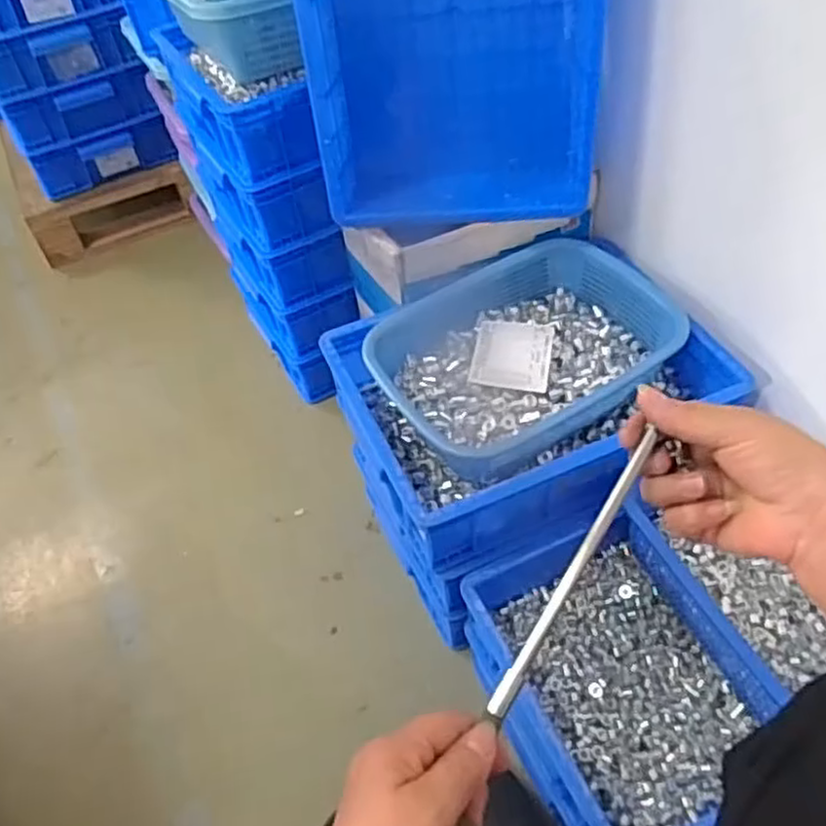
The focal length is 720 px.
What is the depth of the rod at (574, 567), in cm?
40.4
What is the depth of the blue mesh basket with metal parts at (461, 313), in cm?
86.2
